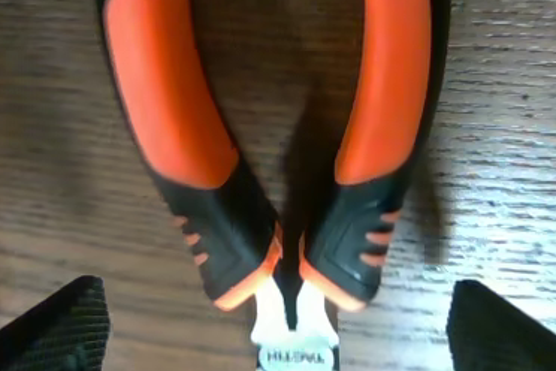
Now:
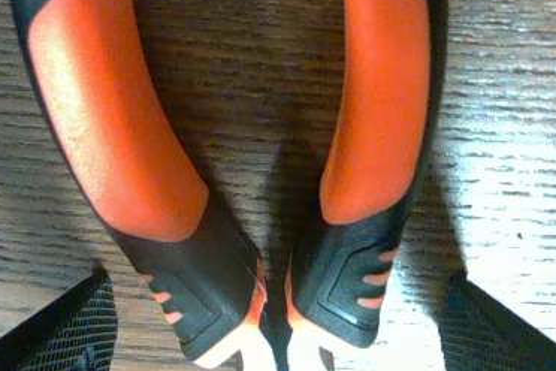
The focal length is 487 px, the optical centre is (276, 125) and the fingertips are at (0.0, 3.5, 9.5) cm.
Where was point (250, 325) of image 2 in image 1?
[265, 273]
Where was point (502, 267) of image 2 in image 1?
[479, 233]
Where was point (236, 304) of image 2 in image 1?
[255, 250]
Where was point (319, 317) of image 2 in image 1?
[326, 270]
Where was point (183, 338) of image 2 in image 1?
[206, 279]
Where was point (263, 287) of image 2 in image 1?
[275, 241]
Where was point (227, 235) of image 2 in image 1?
[251, 193]
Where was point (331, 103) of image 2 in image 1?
[346, 77]
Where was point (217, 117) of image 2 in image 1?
[250, 86]
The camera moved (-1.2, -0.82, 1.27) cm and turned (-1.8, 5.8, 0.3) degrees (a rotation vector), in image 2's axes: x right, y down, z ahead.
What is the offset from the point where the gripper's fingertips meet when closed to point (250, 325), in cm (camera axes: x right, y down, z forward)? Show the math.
Match in image 1: (265, 273)
Lens distortion: small
Corrected for the turn = (265, 273) rotated by (1.8, -5.8, -0.3) degrees = (216, 258)
Parallax in y = 258 - 325 = -67 px
Pixels from centre = 258 - 125 = 133 px
Depth = (focal length * move down - pixels from centre * move ahead) / parallax = (487 * (-0.82) - 133 * 1.27) / (-67) = (-399.34 - 168.91) / (-67) = -568.25 / (-67) = 8.5 cm
Right of the camera = (x - centre x) * depth / focal length = (250 - 276) * 8.5 / 487 = -0.5 cm
Down from the camera = (y - centre y) * depth / focal length = (325 - 125) * 8.5 / 487 = 3.5 cm
Offset = (right, down, depth) - fingertips = (-0.5, 3.5, 8.5) - (0.0, 3.5, 9.5) = (-0.5, 0.0, -1.0) cm
If I closed now, would that point be between the fingertips? yes
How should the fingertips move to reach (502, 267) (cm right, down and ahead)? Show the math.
Match in image 1: (479, 233)
Lens distortion: small
Corrected for the turn = (479, 233) rotated by (1.8, -5.8, -0.3) degrees = (423, 213)
Parallax in x = 423 - 502 = -79 px
Pixels from centre = 423 - 276 = 147 px
Depth = (focal length * move right - pixels from centre * move ahead) / parallax = (487 * (-1.2) - 147 * 1.27) / (-79) = (-584.4 - 186.69) / (-79) = -771.09 / (-79) = 9.8 cm
Right of the camera = (x - centre x) * depth / focal length = (502 - 276) * 9.8 / 487 = 4.5 cm
Down from the camera = (y - centre y) * depth / focal length = (267 - 125) * 9.8 / 487 = 2.9 cm
Offset = (right, down, depth) - fingertips = (4.5, 2.9, 9.8) - (0.0, 3.5, 9.5) = (4.5, -0.6, 0.3) cm
If I closed now, would that point be between the fingertips? maybe
